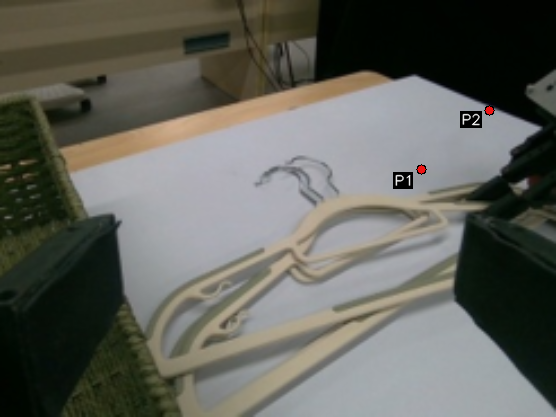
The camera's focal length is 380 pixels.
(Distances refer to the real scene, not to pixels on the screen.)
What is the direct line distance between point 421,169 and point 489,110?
About 9.4 inches.

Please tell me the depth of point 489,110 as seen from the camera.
About 23.9 inches.

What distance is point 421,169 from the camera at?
About 18.2 inches.

